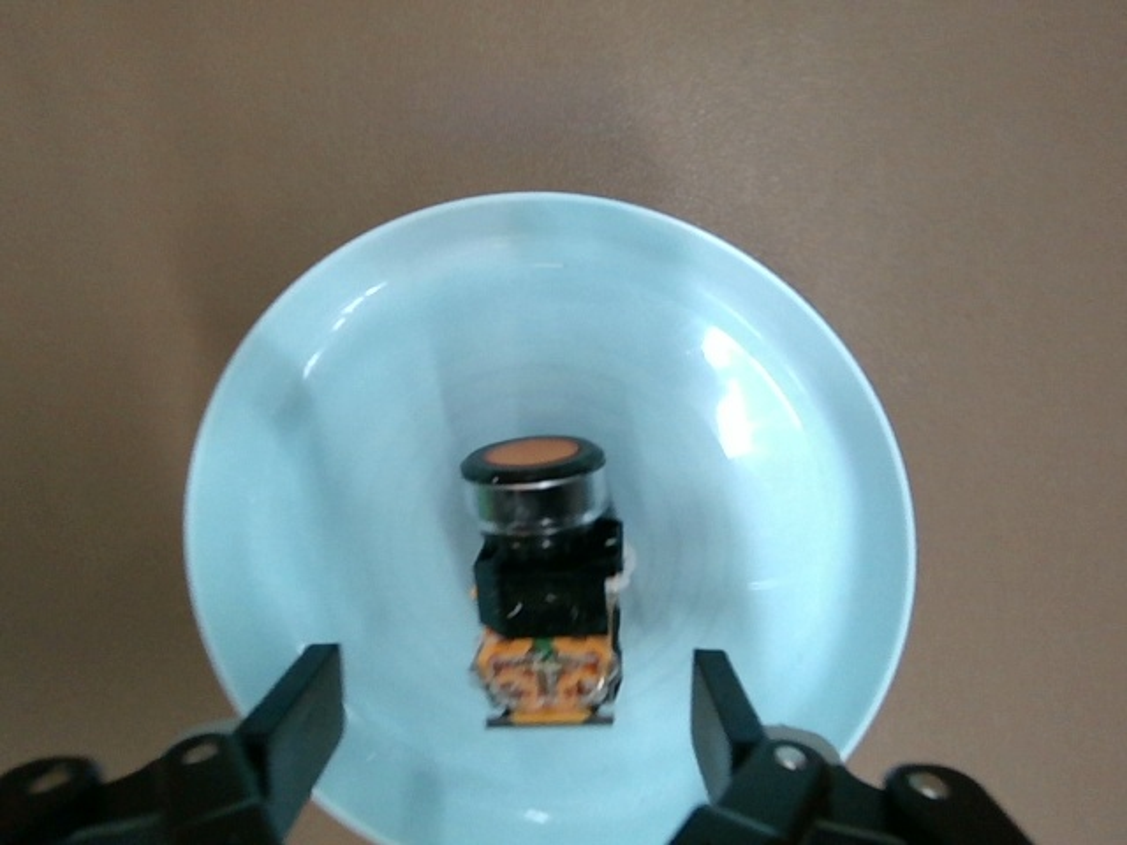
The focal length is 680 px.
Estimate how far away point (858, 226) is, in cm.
16.9
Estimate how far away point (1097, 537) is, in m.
0.178
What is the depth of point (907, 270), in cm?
17.0
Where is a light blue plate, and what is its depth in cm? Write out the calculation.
Position in the image: (479, 321)
Edges: (185, 519), (911, 519)
Span in pixels = 911 - 185 = 726 px
Actual span: about 18.3 cm
Depth = focal length * actual span / span in pixels = 680 * 18.3 / 726 = 17.1 cm
